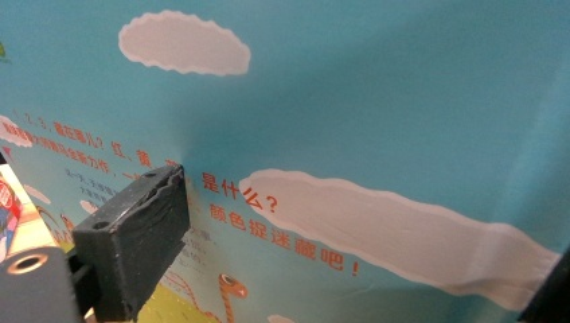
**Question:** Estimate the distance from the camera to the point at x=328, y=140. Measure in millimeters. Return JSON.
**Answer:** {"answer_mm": 68}

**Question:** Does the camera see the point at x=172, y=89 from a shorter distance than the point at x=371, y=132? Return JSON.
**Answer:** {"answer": false}

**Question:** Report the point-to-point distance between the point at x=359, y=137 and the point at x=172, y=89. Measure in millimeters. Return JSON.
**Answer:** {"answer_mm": 54}

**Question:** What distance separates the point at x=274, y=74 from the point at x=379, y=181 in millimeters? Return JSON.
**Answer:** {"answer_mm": 34}

